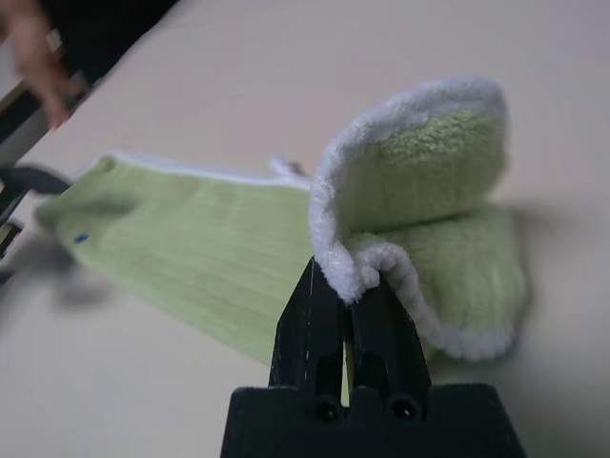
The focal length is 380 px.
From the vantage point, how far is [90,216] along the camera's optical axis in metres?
0.378

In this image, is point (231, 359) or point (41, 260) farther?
point (41, 260)

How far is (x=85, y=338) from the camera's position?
28.8 cm

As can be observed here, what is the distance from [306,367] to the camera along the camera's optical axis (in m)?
0.078

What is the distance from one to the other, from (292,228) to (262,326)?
0.220 feet

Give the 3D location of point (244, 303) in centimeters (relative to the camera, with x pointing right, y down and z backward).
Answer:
(-3.6, 4.7, -23.8)

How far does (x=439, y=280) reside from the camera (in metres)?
0.171

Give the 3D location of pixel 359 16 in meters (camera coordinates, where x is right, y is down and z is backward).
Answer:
(0.065, -0.235, -0.417)

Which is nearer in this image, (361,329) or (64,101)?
(361,329)

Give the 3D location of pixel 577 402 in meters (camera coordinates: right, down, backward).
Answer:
(0.112, 0.071, -0.153)

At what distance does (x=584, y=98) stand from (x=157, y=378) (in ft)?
1.065

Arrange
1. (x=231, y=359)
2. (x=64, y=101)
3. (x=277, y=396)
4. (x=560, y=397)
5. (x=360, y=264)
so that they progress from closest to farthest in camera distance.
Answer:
1. (x=277, y=396)
2. (x=360, y=264)
3. (x=560, y=397)
4. (x=231, y=359)
5. (x=64, y=101)

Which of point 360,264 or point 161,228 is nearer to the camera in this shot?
point 360,264

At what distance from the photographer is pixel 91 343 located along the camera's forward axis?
0.281 m

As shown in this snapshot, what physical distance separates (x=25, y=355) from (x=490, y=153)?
1.194ft

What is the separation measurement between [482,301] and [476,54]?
230mm

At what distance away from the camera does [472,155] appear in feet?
0.453

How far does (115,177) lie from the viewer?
40.3 centimetres

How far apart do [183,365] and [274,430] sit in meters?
0.199

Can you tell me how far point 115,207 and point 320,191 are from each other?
0.320m

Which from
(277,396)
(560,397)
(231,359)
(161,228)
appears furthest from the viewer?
(161,228)

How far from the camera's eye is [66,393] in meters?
0.263

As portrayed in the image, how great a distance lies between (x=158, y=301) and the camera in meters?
0.278
